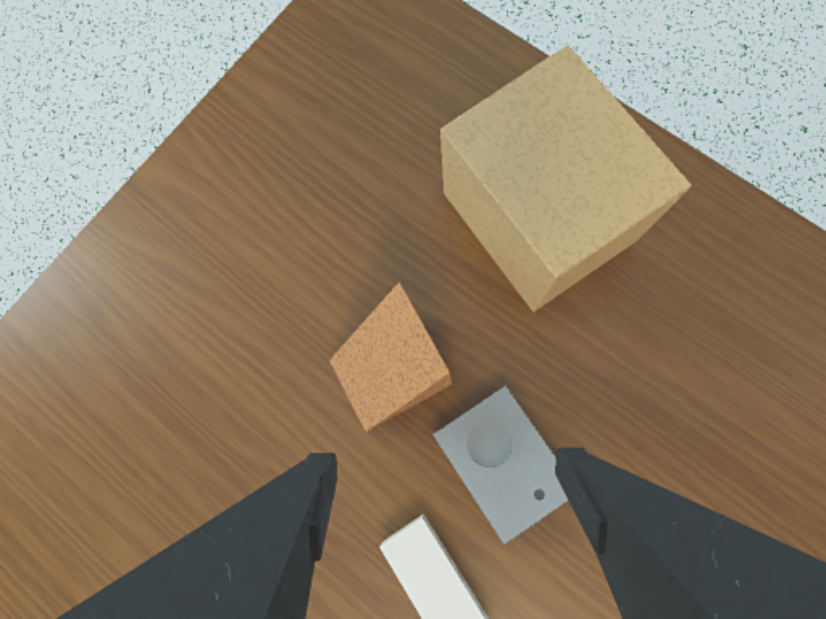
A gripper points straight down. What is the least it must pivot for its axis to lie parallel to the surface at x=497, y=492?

90 degrees

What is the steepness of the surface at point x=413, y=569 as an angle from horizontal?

0 degrees

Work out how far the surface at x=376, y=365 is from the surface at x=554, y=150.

13.0 centimetres

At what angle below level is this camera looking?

78 degrees

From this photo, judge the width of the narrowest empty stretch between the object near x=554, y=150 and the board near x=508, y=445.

4.4 centimetres

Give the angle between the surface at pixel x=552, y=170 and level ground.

0 degrees

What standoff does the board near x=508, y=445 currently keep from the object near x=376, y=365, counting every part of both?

1.7 centimetres

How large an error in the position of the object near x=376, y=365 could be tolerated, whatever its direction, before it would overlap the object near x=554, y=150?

5.6 centimetres

